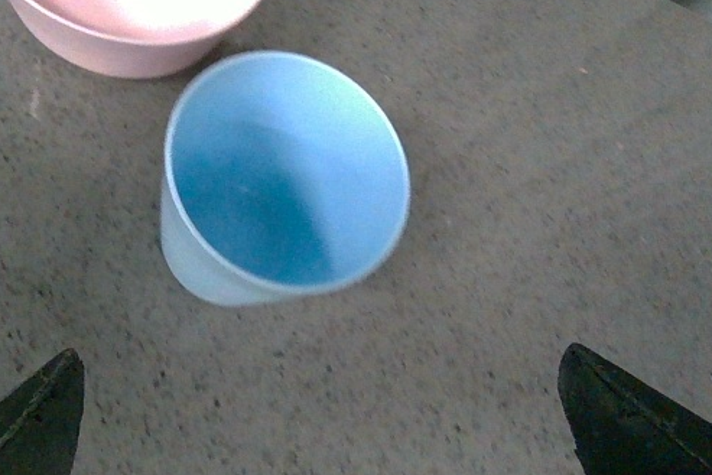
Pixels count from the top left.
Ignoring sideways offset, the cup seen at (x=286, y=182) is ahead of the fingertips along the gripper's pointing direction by 5 inches.
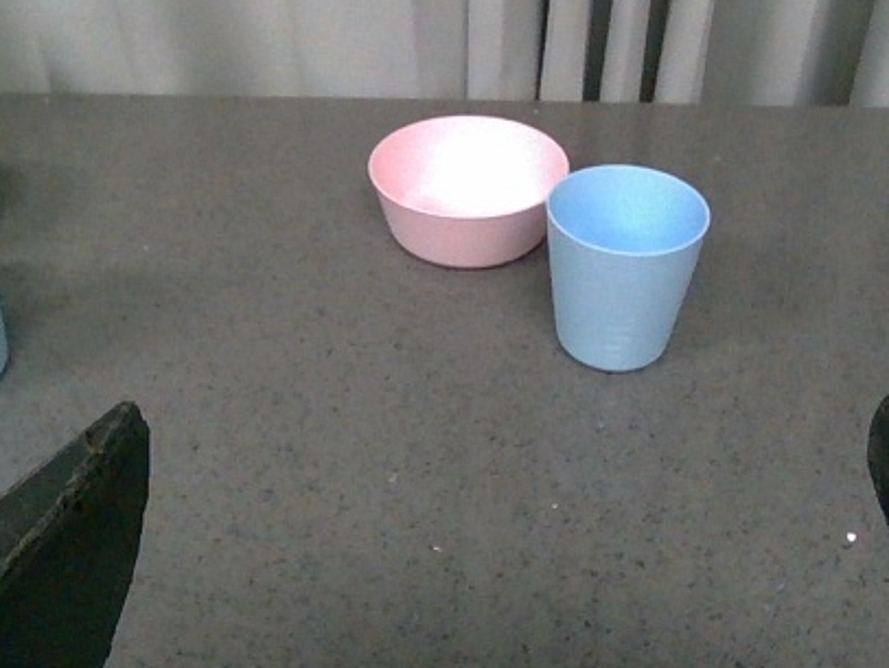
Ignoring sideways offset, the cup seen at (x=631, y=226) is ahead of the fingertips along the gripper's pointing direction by 12 inches.
